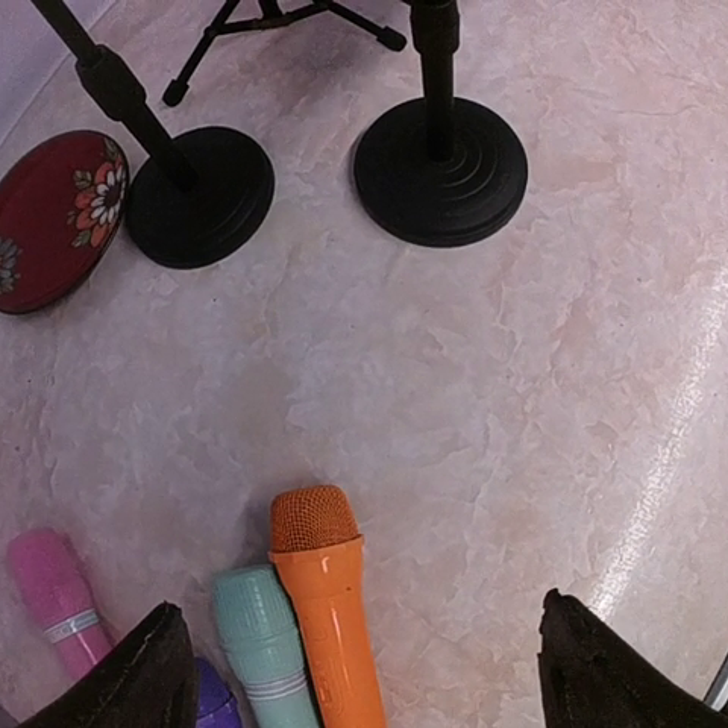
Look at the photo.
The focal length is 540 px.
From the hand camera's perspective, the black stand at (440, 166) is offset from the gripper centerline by 6 cm up.
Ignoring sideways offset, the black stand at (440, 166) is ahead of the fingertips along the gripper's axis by 28 cm.
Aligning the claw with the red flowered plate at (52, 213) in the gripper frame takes 24 cm left and 3 cm up.
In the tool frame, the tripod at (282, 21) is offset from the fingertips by 6 cm left, 17 cm up and 39 cm forward.
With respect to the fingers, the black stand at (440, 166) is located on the right.
